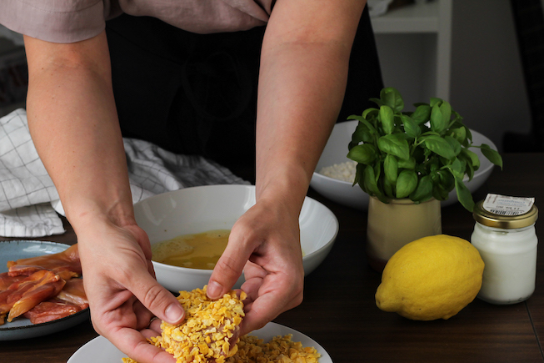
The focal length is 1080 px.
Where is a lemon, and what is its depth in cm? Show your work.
Location: (431, 278)
Edges: (375, 299), (482, 259)
Size in the image = √((482 − 375)² + (299 − 259)²) = 114 px
Actual size ≈ 9.6 cm
Distance = focal length × actual size / size in the image = 1080 × 9.6 / 114 = 90.9 cm
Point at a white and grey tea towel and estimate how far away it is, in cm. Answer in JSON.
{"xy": [14, 176], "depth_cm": 119.9}
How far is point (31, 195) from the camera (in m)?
1.176
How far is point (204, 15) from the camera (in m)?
1.080
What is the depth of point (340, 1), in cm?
100.0
